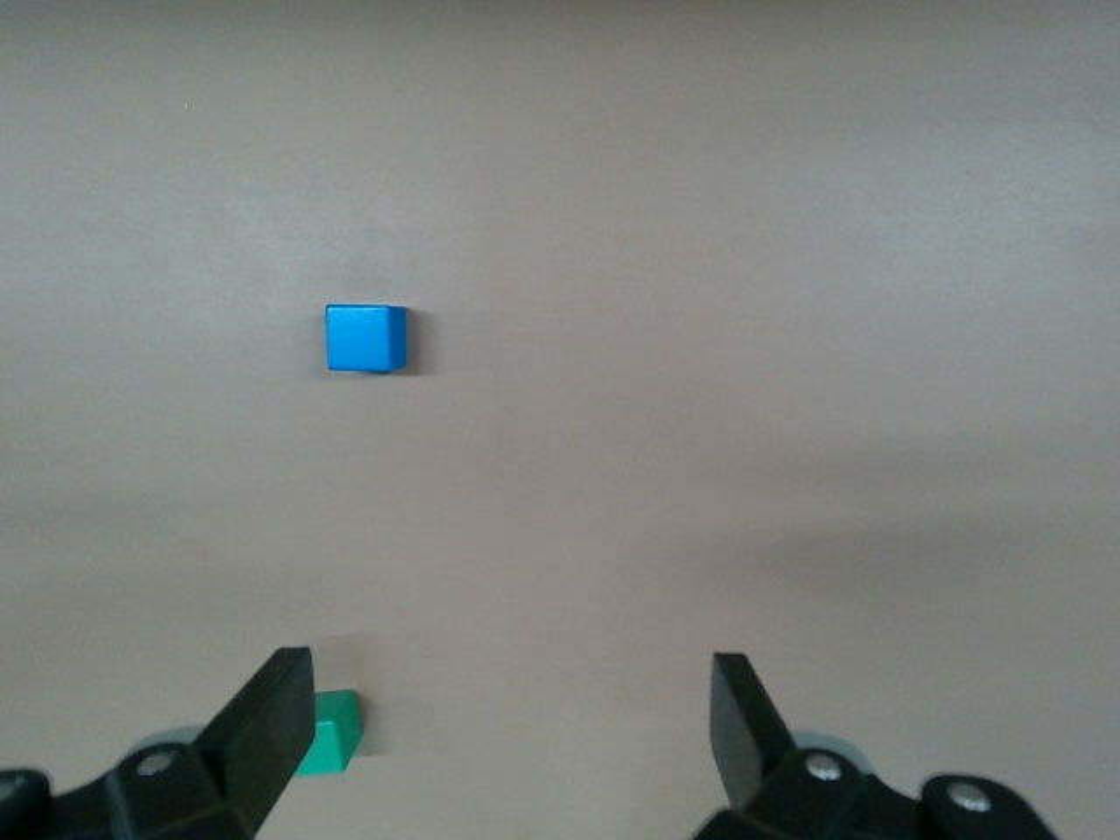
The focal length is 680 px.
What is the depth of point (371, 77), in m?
0.53
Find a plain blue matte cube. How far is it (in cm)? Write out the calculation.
Position in the image: (368, 333)
Opposite edges: (326, 338), (406, 338)
Apparent size = 406 - 326 = 80 px
Physical size ≈ 6.2 cm
Distance from the camera = focal length * physical size / apparent size = 680 * 6.2 / 80 = 52.7 cm
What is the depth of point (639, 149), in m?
0.53
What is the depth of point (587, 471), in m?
0.57
